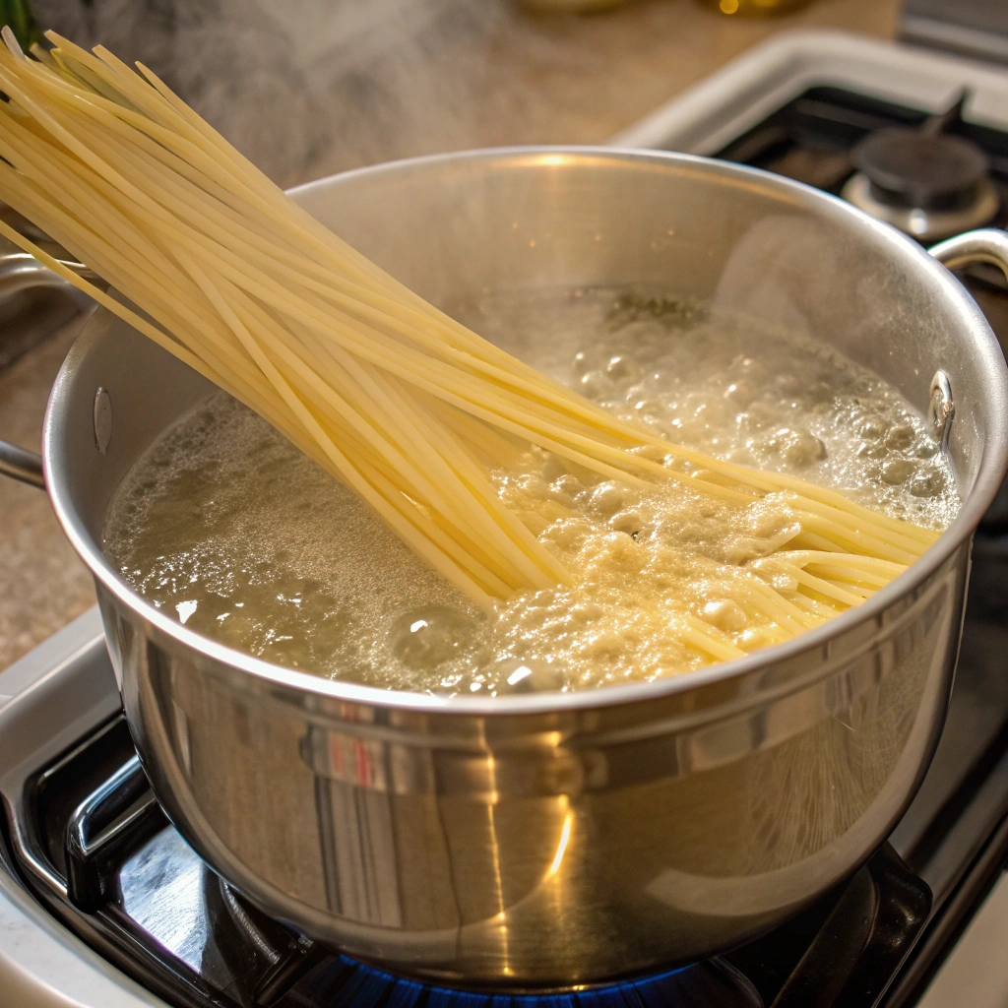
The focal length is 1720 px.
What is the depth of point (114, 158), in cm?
55.9
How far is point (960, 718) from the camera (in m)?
0.610
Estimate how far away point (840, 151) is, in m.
0.875
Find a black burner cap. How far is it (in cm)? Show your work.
Location: (920, 168)
Endpoints: (850, 157), (982, 177)
Size in pixels = sqrt((982 - 850)**2 + (177 - 157)**2) = 134 px
Actual size ~ 6.3 cm
Depth = focal length * actual size / size in pixels = 1720 * 6.3 / 134 = 80.9 cm
